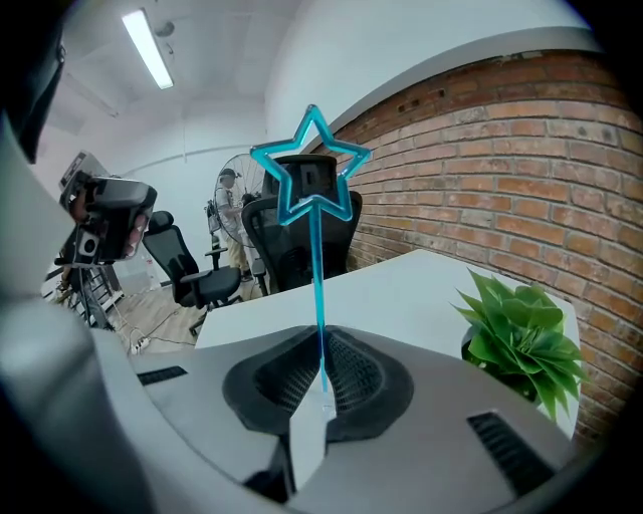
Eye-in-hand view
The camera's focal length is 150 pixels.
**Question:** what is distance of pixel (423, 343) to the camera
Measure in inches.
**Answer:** roughly 8.0 inches

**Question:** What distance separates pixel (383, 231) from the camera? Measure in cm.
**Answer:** roughly 78.6 centimetres

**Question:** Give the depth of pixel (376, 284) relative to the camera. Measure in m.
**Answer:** roughly 0.400 metres

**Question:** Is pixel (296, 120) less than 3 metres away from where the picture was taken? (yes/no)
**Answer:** yes

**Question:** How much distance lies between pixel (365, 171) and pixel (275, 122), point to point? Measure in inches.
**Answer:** roughly 71.9 inches

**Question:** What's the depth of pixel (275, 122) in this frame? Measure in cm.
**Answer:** roughly 164.6 centimetres

